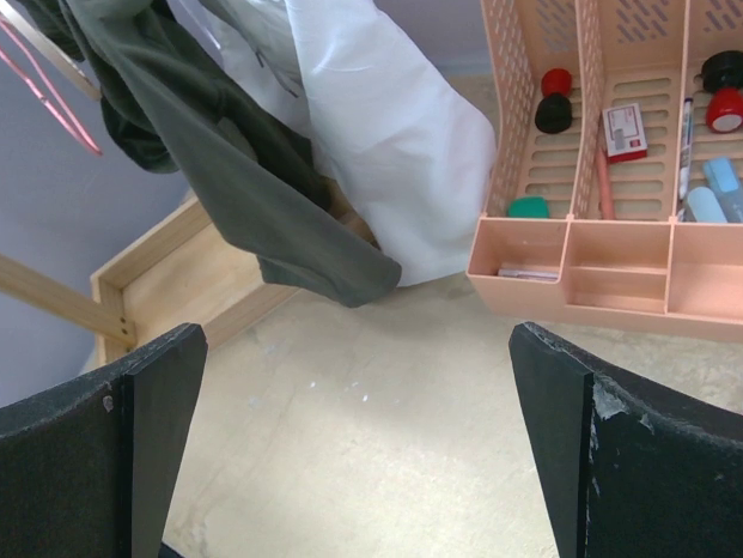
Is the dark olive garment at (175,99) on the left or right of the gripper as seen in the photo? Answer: Left.
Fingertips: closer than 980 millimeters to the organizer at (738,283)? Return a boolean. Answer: True
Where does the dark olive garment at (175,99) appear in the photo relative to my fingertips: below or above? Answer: In the photo, the dark olive garment at (175,99) is above the fingertips.
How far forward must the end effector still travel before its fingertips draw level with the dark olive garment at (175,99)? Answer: 9.0 inches along the approach axis.
